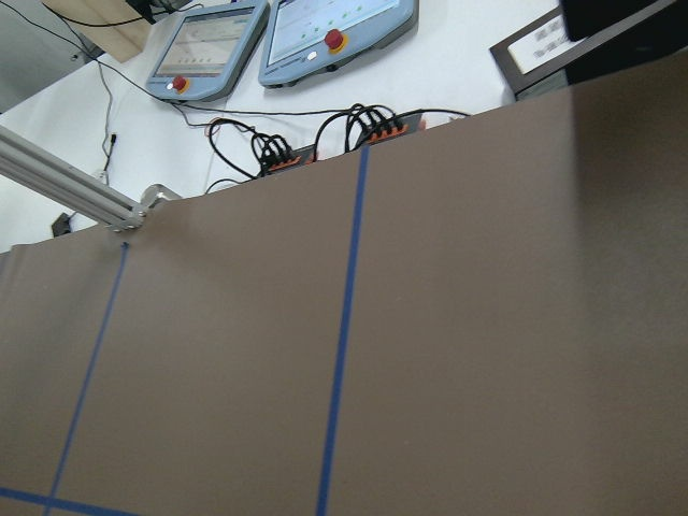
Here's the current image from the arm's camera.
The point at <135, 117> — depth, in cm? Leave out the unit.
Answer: 111.0
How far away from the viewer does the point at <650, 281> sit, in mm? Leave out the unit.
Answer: 362
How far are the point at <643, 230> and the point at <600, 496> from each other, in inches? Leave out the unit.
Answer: 7.7
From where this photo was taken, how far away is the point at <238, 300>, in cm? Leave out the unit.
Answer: 56.3
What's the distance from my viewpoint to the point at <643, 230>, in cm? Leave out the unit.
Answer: 37.9
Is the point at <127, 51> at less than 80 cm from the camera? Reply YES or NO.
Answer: NO
